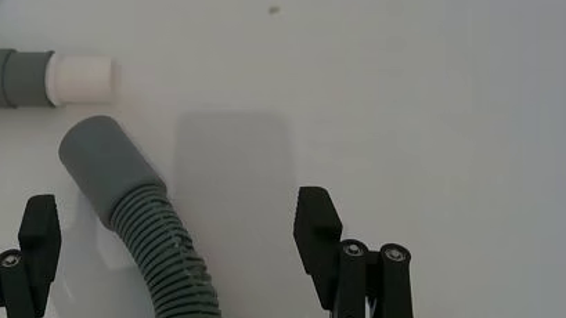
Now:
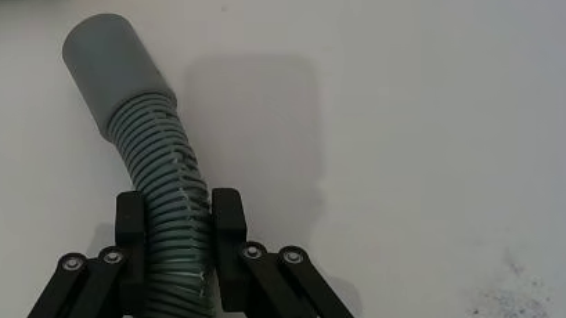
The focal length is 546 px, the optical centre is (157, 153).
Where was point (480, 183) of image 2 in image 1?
[435, 267]
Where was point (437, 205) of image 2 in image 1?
hidden
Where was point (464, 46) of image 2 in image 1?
[417, 144]
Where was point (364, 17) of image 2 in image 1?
[331, 117]
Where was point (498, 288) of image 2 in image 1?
out of view
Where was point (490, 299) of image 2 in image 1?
out of view
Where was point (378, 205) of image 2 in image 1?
hidden
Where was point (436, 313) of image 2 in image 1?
out of view
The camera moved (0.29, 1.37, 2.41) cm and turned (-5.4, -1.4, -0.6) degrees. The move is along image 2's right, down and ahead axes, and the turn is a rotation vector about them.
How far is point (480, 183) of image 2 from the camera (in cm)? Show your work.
In image 1: (435, 267)
Lens distortion: small
Corrected for the turn = (435, 267) rotated by (5.4, 1.4, 0.6) degrees = (447, 218)
Parallax in y = 218 − 183 = 35 px
Pixels from centre = 218 − 153 = 65 px
Depth = (focal length × move down − pixels from centre × move ahead) ÷ parallax = (546 × 1.37 − 65 × 2.41) ÷ 35 = (748.02 − 156.65) ÷ 35 = 591.37 ÷ 35 = 16.9 cm
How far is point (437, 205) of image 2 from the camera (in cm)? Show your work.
In image 1: hidden, so can't triangulate
Depth by eye ≈ 16.0 cm
